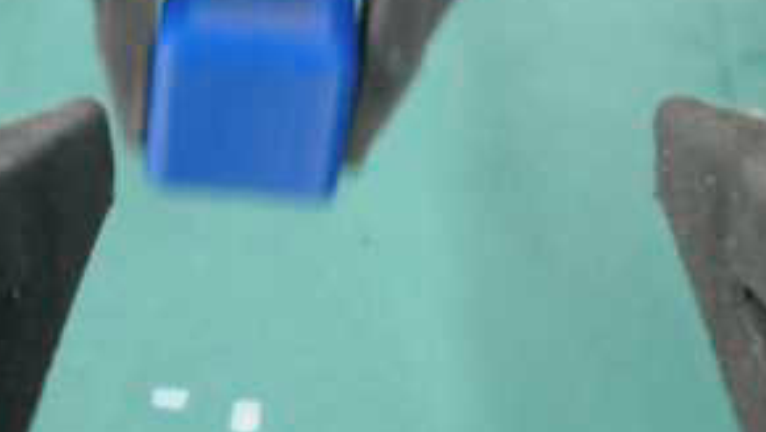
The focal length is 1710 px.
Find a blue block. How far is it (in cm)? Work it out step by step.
Location: (254, 56)
Endpoints: (154, 69), (356, 86)
Apparent span = sqrt((356 - 154)^2 + (86 - 69)^2) = 203 px
Actual span ≈ 3.3 cm
Distance = focal length * actual span / apparent span = 1710 * 3.3 / 203 = 27.8 cm
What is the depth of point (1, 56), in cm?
53.0
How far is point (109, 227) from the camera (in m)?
0.486
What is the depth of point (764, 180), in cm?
12.5
